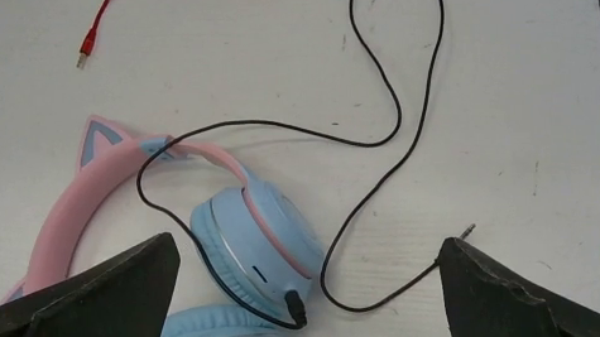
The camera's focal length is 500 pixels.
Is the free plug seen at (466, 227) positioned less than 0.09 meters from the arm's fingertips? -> nope
